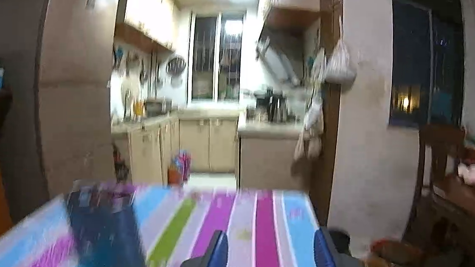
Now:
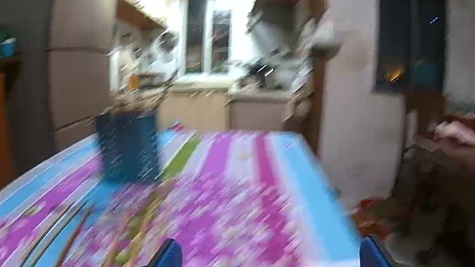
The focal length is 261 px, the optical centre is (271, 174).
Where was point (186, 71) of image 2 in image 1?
[195, 97]
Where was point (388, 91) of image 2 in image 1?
[403, 125]
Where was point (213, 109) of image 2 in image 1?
[222, 140]
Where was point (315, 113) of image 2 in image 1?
[327, 153]
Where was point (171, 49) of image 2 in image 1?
[179, 74]
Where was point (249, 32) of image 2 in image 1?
[259, 58]
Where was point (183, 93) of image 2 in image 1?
[191, 121]
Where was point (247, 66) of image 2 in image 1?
[256, 97]
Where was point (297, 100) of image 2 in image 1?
[308, 139]
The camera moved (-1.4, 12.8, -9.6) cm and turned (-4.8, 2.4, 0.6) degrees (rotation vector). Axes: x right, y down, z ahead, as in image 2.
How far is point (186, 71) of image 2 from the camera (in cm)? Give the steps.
Match in image 1: (195, 97)
Lens distortion: too large to triangulate
Estimated depth ≈ 343.5 cm
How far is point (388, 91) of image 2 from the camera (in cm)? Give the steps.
Match in image 1: (403, 125)
Lens distortion: too large to triangulate
Estimated depth ≈ 167.1 cm
